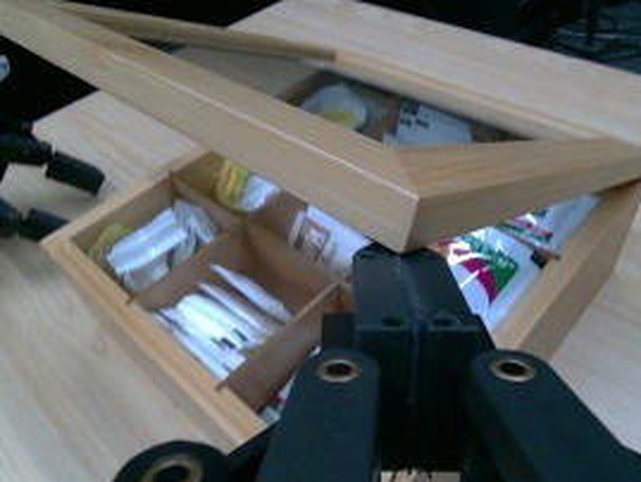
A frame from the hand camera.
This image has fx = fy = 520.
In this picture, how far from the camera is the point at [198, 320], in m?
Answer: Its depth is about 0.243 m.
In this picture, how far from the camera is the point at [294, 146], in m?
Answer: Its depth is about 0.122 m.
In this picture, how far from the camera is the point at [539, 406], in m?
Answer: Its depth is about 0.060 m.
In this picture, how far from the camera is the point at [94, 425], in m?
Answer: Its depth is about 0.287 m.
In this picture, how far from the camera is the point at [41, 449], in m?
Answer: Its depth is about 0.281 m.
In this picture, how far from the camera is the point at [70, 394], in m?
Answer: Its depth is about 0.303 m.
